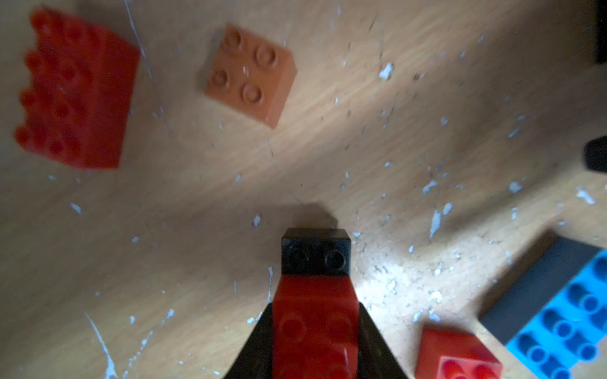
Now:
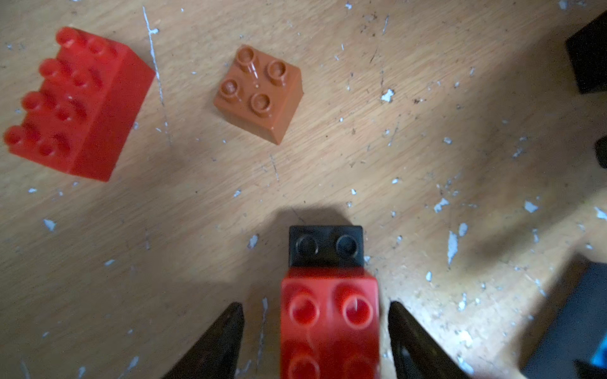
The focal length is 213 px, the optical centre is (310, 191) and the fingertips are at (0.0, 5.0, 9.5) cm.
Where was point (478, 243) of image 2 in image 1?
[460, 221]
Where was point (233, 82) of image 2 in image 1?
[223, 73]
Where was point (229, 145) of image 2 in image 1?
[226, 129]
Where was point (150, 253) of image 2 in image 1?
[168, 231]
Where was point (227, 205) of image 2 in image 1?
[230, 189]
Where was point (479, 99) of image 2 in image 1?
[484, 73]
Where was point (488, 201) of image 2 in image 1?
[475, 182]
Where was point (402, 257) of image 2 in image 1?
[389, 233]
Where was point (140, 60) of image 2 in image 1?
[122, 41]
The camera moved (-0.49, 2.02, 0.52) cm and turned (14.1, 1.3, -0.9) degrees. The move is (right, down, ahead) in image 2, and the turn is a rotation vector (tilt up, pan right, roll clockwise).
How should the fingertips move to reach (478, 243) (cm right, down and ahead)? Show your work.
Same point in image 1: (460, 221)
Lens distortion: small
Corrected for the turn = (460, 221) rotated by (-14.1, -1.3, 0.9) degrees = (462, 279)
Parallax in y = 279 - 243 = 36 px
Pixels from centre = 279 - 191 = 88 px
Depth = (focal length * move down - pixels from centre * move ahead) / parallax = (213 * 2.02 - 88 * 0.52) / 36 = (430.26 - 45.76) / 36 = 384.5 / 36 = 10.7 cm
Right of the camera: about 8.4 cm
Down from the camera: about 2.4 cm
From the fingertips = (right, down, depth) - fingertips = (8.4, 2.4, 10.7) - (0.0, 5.0, 9.5) = (8.4, -2.6, 1.2) cm
Between the fingers? no
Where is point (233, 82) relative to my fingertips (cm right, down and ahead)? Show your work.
Same point in image 1: (223, 73)
Lens distortion: small
Corrected for the turn = (223, 73) rotated by (-14.1, -1.3, 0.9) degrees = (227, 132)
Parallax in y = 132 - 82 = 50 px
Pixels from centre = 132 - 191 = -59 px
Depth = (focal length * move down - pixels from centre * move ahead) / parallax = (213 * 2.02 - (-59) * 0.52) / 50 = (430.26 - (-30.68)) / 50 = 460.94 / 50 = 9.2 cm
Right of the camera: about -3.3 cm
Down from the camera: about -4.4 cm
From the fingertips = (right, down, depth) - fingertips = (-3.3, -4.4, 9.2) - (0.0, 5.0, 9.5) = (-3.3, -9.4, -0.3) cm
Between the fingers? no
